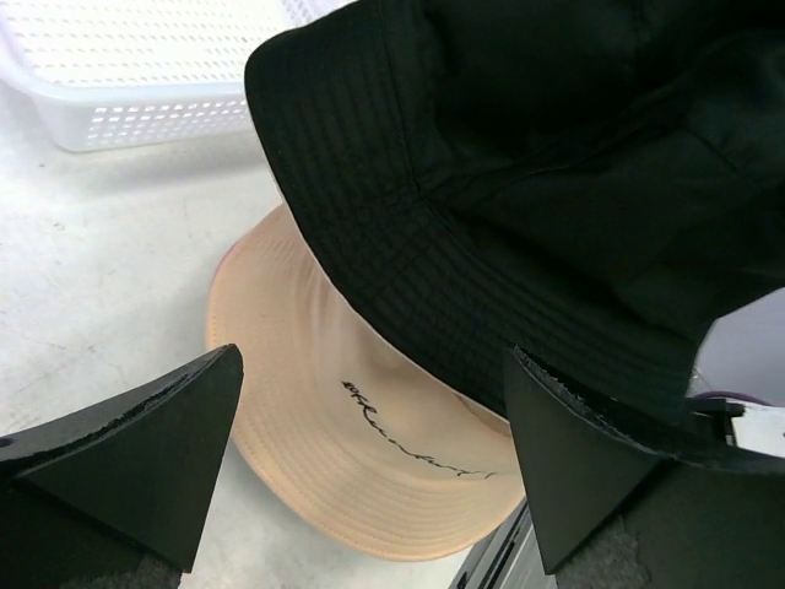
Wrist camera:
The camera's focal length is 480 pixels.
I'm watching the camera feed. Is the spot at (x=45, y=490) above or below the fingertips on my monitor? Below
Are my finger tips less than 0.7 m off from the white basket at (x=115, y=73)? Yes
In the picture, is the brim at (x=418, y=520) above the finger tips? No
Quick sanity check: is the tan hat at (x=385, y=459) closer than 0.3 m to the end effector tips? Yes
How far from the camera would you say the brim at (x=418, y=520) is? About 0.284 m
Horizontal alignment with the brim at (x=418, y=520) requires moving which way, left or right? Right
